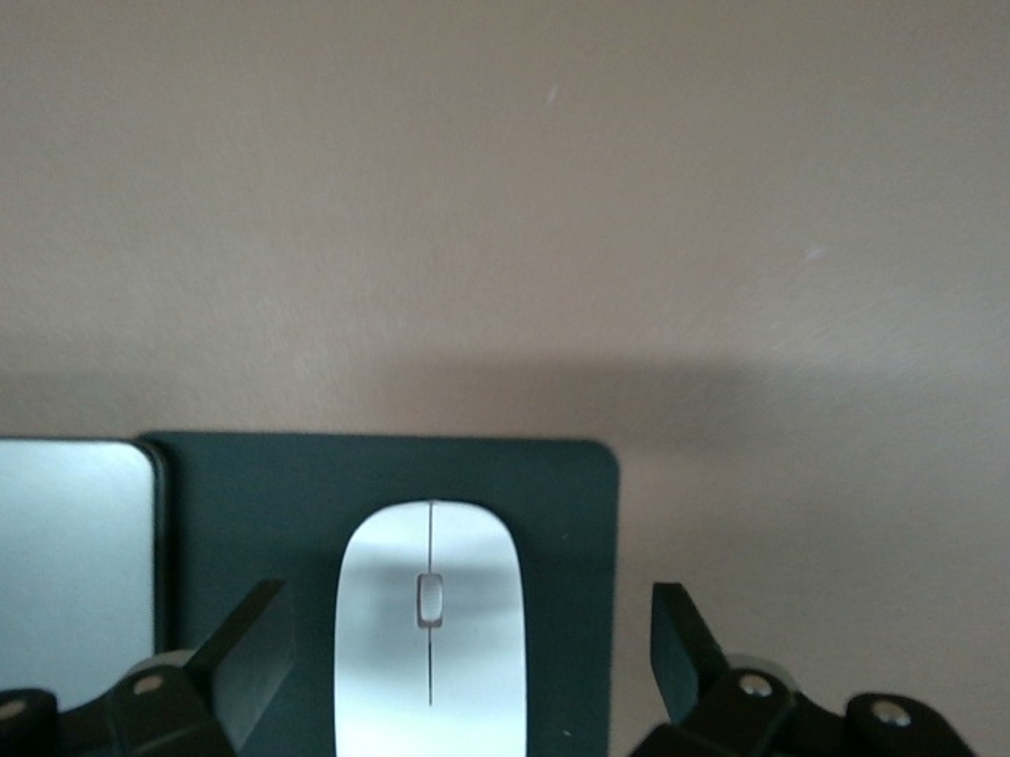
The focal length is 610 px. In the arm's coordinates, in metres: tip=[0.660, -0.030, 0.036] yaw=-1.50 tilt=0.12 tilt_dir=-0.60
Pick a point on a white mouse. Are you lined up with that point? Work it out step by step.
White mouse: pixel (430, 633)
Going straight down, the gripper lands at: (470, 583)
Gap right in the picture ≈ -0.013 m
Gap up in the picture ≈ -0.015 m
Picture right, in the arm's axes = (cos(yaw), sin(yaw)) = (cos(-1.50), sin(-1.50)) = (0.071, -0.997)
Picture up, in the arm's axes = (-sin(yaw), cos(yaw)) = (0.997, 0.071)
Move = gap right * picture right + gap up * picture up = -0.013 * (0.071, -0.997) + (-0.015) * (0.997, 0.071) = (-0.016, 0.012) m
Goal = tip + move = (0.660, -0.030) + (-0.016, 0.012) = (0.644, -0.018) m
Distance to move = sqrt((-0.016)^2 + 0.012^2) = 0.02000 m
Lined up (within 0.02 m)? 0.02000 >= 0.02, so no
